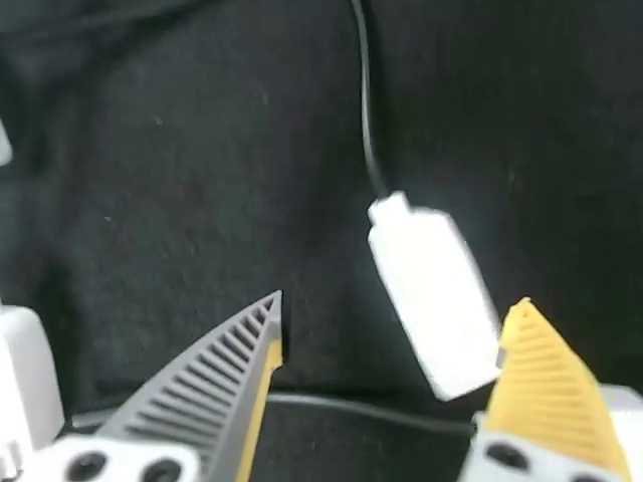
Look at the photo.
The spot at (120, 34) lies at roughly 12.6 centimeters from the camera.
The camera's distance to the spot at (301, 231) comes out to 13.9 centimeters.
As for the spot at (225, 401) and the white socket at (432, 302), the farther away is the white socket at (432, 302).
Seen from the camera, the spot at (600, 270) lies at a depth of 14.4 centimeters.
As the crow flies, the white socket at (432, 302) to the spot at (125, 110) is 10.0 centimeters.
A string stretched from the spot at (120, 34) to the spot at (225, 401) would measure 10.1 centimeters.
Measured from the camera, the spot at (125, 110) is 13.0 centimeters away.
